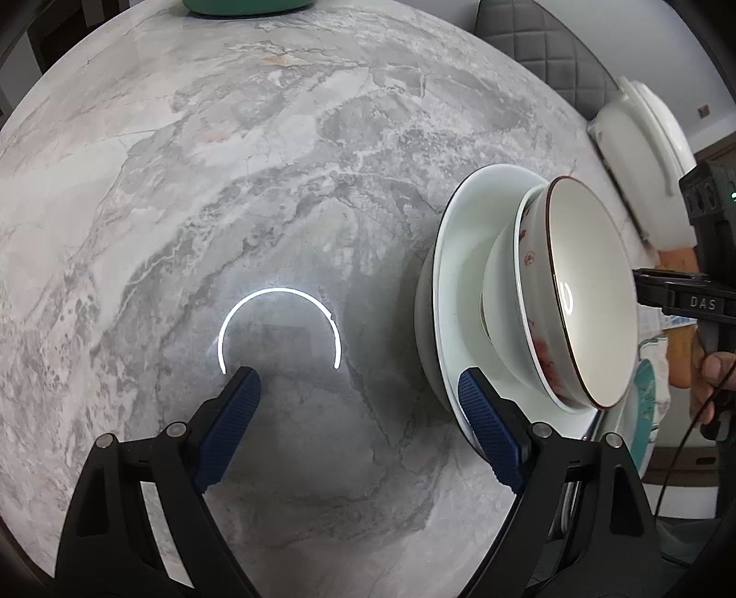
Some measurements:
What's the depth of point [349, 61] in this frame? 20.0 centimeters
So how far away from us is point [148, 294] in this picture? 12.4 centimeters
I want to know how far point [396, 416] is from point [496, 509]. 14.1 centimeters
